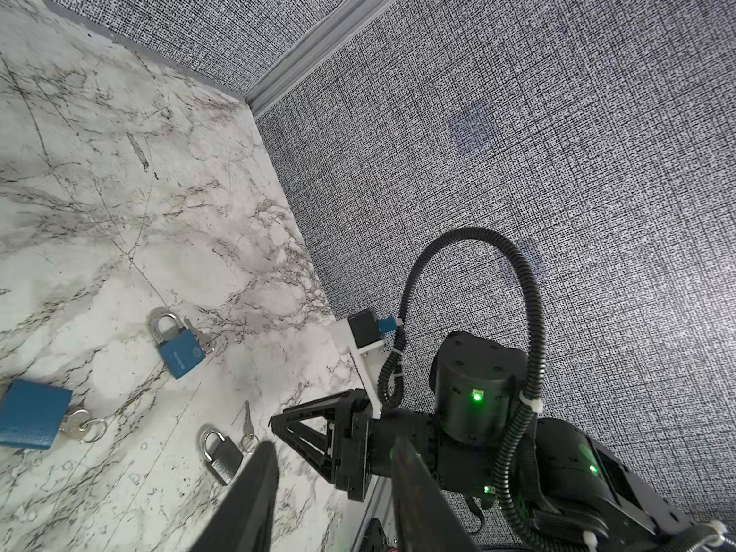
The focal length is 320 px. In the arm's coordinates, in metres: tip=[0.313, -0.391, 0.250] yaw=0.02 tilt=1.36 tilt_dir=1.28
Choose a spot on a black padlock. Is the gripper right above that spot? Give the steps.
Black padlock: pixel (223, 462)
Going straight down, the gripper lands at: (8, 527)
Error right in the image ≈ 0.142 m
Error up in the image ≈ 0.057 m
Image right, in the arm's axes = (cos(yaw), sin(yaw)) = (cos(0.02), sin(0.02)) = (1.000, 0.020)
Image up, in the arm's axes = (-sin(yaw), cos(yaw)) = (-0.020, 1.000)
Move = error right · image right + error up · image up = 0.142 · (1.000, 0.020) + 0.057 · (-0.020, 1.000) = (0.141, 0.060) m
Goal = tip + move = (0.313, -0.391) + (0.141, 0.060) = (0.454, -0.331) m
Distance to move = √(0.141² + 0.060²) = 0.153 m
Lined up (within 0.02 m)? 0.153 ≥ 0.02, so no
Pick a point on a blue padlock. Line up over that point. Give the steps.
Blue padlock: pixel (182, 352)
Going straight down, the gripper lands at: (8, 527)
Error right in the image ≈ 0.064 m
Error up in the image ≈ 0.135 m
Image right, in the arm's axes = (cos(yaw), sin(yaw)) = (cos(0.02), sin(0.02)) = (1.000, 0.020)
Image up, in the arm's axes = (-sin(yaw), cos(yaw)) = (-0.020, 1.000)
Move = error right · image right + error up · image up = 0.064 · (1.000, 0.020) + 0.135 · (-0.020, 1.000) = (0.061, 0.136) m
Goal = tip + move = (0.313, -0.391) + (0.061, 0.136) = (0.374, -0.255) m
Distance to move = √(0.061² + 0.136²) = 0.149 m
Lined up before the move (within 0.02 m)? 0.149 ≥ 0.02, so no
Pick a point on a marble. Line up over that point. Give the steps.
Marble: pixel (75, 196)
Going straight down, the gripper lands at: (8, 527)
Error right in the image ≈ -0.076 m (as if seen from straight overhead; perspective puts the point's pixel right of the landing spot)
Error up in the image ≈ 0.227 m
Image right, in the arm's axes = (cos(yaw), sin(yaw)) = (cos(0.02), sin(0.02)) = (1.000, 0.020)
Image up, in the arm's axes = (-sin(yaw), cos(yaw)) = (-0.020, 1.000)
Move = error right · image right + error up · image up = -0.076 · (1.000, 0.020) + 0.227 · (-0.020, 1.000) = (-0.081, 0.225) m
Goal = tip + move = (0.313, -0.391) + (-0.081, 0.225) = (0.232, -0.166) m
Distance to move = √((-0.081)² + 0.225²) = 0.239 m
Lined up before the move (within 0.02 m)? 0.239 ≥ 0.02, so no
